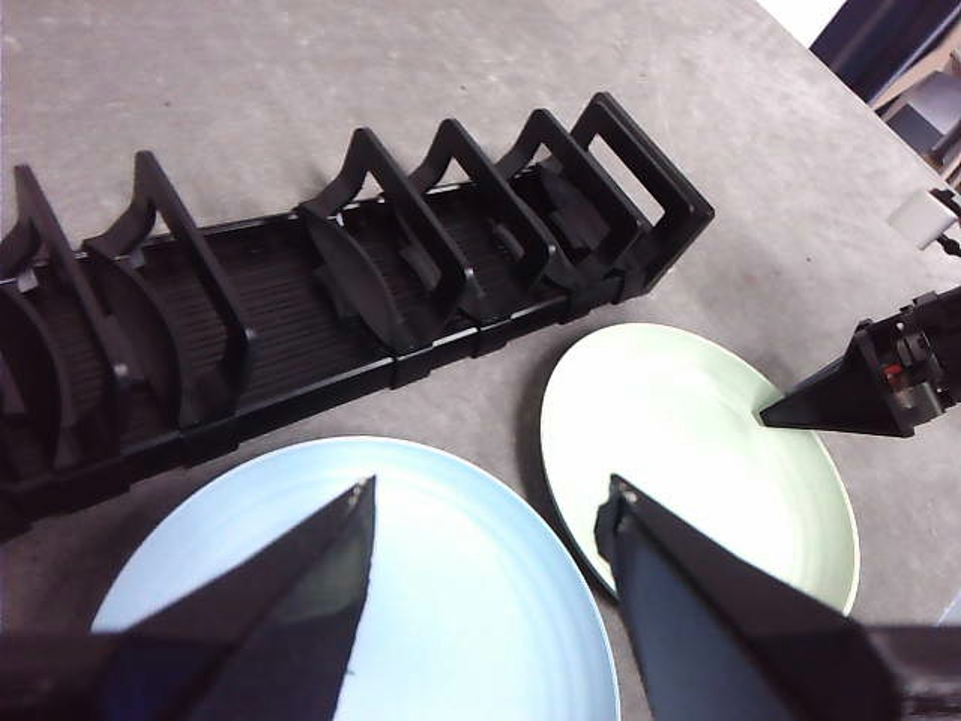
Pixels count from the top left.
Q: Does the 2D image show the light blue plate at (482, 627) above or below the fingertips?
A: Below
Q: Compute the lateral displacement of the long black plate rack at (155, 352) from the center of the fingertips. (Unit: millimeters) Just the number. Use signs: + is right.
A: -147
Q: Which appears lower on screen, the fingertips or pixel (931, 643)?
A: Pixel (931, 643)
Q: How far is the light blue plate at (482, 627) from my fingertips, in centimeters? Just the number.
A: 19.1
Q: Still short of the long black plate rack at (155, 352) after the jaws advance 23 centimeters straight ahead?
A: No
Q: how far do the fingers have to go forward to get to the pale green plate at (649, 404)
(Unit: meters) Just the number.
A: 0.268
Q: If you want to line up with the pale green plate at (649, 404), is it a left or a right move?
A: right
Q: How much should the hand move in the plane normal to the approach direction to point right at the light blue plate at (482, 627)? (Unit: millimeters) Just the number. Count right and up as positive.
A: [-4, -143]
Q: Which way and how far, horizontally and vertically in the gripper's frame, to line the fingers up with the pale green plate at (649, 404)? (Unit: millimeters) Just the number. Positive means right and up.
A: [97, -100]
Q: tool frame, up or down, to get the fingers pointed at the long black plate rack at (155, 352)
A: down
